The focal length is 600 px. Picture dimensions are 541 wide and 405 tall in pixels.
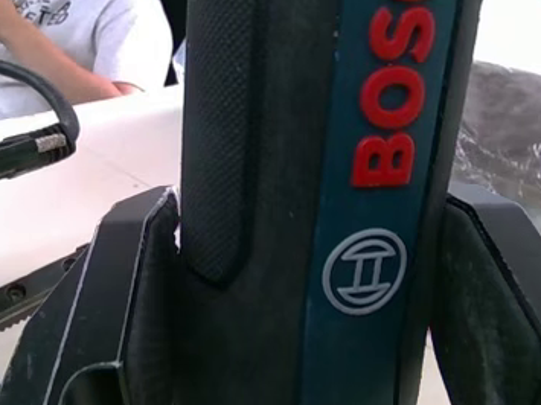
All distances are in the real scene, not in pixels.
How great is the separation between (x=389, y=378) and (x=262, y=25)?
4.9 centimetres

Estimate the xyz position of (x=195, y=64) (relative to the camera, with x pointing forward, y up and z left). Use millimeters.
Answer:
(71, 17, 9)

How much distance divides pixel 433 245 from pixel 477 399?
19 mm

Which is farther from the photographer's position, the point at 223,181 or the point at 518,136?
the point at 518,136

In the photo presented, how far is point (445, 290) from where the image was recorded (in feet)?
0.267

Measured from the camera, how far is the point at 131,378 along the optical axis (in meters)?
0.061

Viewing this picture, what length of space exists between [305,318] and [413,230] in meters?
0.017

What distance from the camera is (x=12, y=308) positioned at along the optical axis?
0.179 m

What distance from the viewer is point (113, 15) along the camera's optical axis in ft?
3.363

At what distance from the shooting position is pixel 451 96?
69 millimetres

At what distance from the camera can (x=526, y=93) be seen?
1.548 ft

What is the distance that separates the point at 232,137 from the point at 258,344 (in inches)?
1.04

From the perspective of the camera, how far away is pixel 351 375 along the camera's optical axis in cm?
7.8

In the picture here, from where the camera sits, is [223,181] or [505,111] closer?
[223,181]

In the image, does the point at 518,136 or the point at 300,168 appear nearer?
the point at 300,168

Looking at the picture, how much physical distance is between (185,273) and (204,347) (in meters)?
0.010

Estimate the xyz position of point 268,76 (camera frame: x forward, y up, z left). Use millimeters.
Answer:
(65, 14, 0)

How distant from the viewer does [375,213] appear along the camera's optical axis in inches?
2.76

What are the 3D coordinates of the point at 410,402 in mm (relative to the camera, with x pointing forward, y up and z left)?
(87, -28, -20)

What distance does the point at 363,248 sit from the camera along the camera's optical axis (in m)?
0.071
